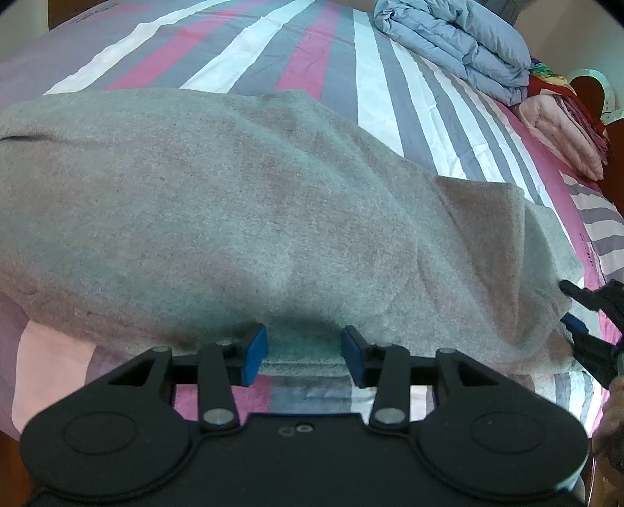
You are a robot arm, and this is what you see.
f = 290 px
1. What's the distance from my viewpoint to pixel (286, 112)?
24.0 cm
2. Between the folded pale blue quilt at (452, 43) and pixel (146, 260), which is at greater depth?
the folded pale blue quilt at (452, 43)
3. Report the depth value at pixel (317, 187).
20.0 cm
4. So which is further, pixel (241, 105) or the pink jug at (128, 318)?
pink jug not found
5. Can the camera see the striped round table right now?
no
